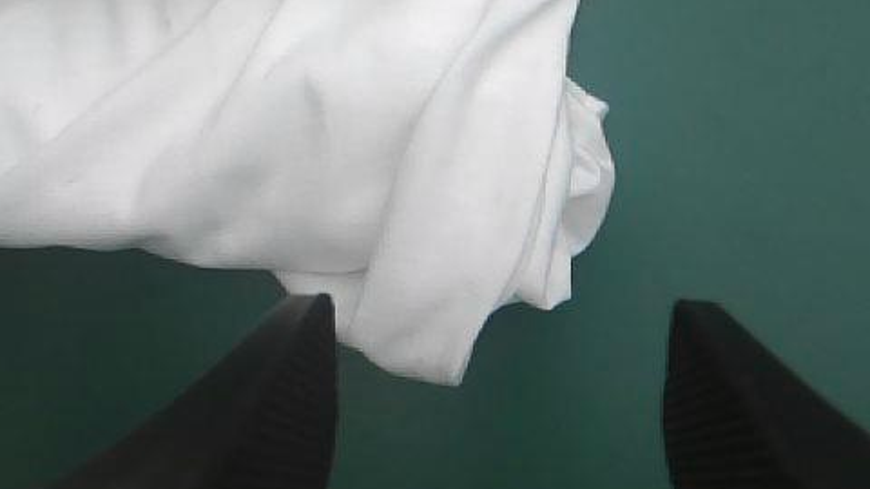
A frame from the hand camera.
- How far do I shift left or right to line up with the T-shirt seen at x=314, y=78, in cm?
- Should be 5.1 cm to the left.
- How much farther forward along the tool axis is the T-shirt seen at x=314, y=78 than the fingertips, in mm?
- It's 134 mm.
